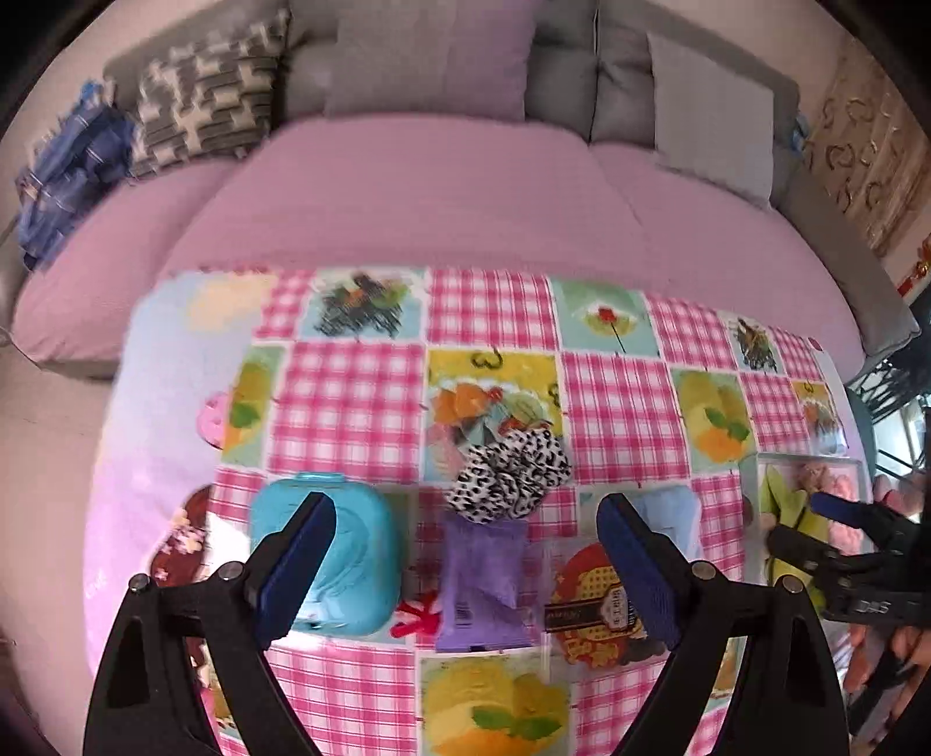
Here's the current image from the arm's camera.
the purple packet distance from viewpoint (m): 0.215
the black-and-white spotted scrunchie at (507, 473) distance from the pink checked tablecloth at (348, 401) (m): 0.142
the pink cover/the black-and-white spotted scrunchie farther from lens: pink cover
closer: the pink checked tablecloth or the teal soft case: teal soft case
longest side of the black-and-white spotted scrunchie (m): 0.087
